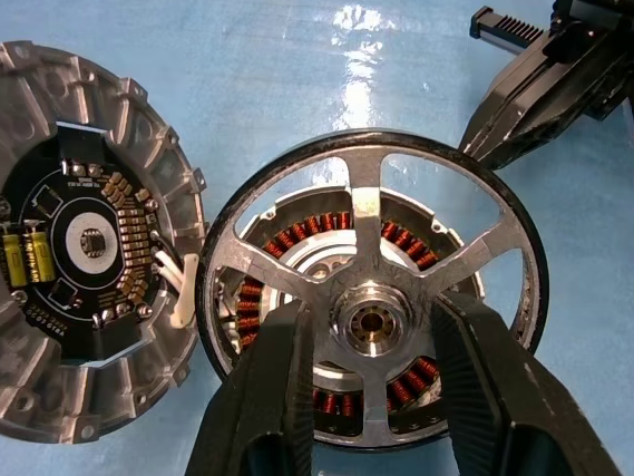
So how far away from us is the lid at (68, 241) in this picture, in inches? 4.5 inches
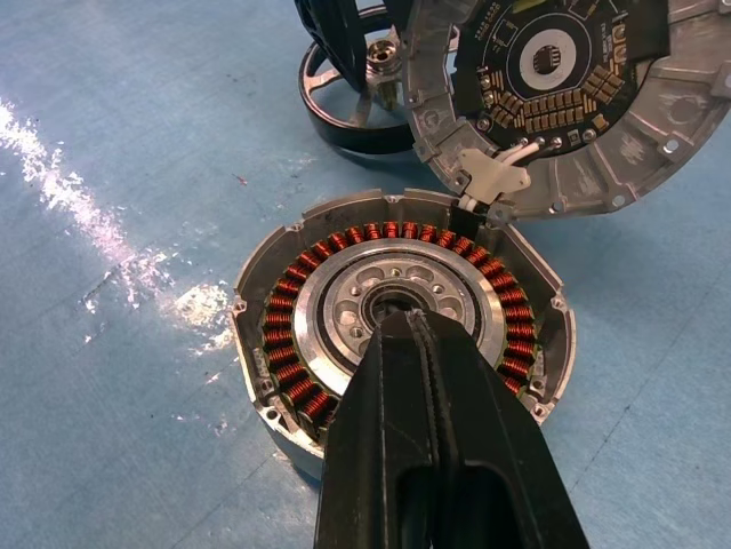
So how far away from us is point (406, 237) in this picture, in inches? 6.1 inches
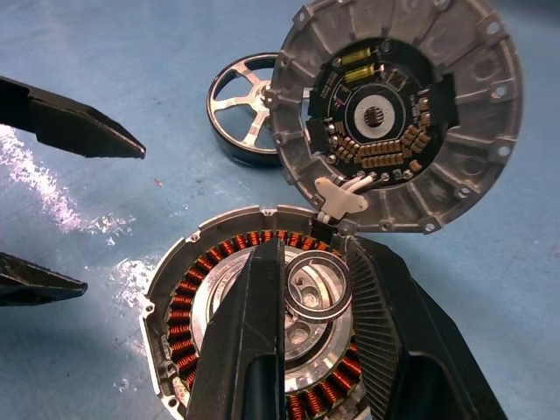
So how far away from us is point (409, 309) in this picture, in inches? 2.7 inches
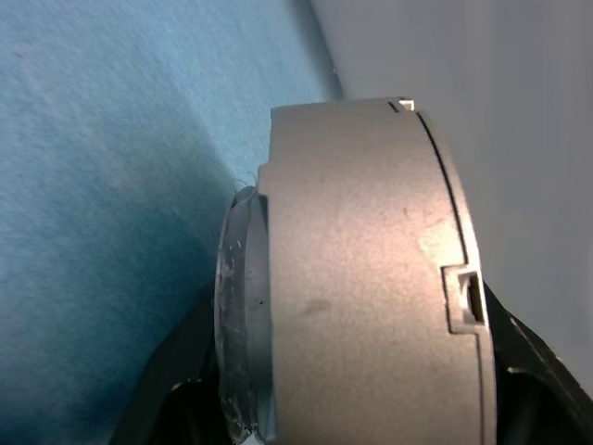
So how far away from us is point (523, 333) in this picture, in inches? 2.9 inches
